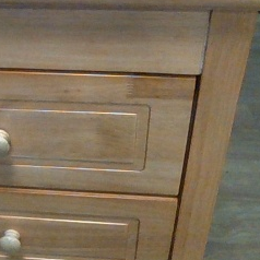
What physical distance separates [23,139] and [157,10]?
7.18 inches

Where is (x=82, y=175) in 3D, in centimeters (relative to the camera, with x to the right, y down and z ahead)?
(-5.0, 4.6, 45.4)

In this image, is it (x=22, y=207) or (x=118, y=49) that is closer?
(x=118, y=49)

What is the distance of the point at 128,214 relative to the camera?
0.488m

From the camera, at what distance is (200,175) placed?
1.488 ft

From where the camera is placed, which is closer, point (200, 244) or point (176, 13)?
point (176, 13)

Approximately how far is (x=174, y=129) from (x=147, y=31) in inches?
4.10

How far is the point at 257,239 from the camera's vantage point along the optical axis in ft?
2.495

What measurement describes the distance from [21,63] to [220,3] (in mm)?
173

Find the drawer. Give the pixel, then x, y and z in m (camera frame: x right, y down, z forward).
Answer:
(4,131), at (-0.123, 0.002, 0.418)

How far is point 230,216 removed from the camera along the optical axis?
79.2 cm

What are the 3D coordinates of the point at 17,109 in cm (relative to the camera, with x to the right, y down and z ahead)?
(-10.7, -1.9, 40.4)

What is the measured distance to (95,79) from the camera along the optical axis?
386mm

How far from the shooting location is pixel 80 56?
1.219 ft

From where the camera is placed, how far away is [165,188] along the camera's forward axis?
1.529 feet

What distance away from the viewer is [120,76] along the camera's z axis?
0.386 metres

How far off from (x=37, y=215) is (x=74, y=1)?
258 millimetres

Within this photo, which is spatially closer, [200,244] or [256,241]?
[200,244]
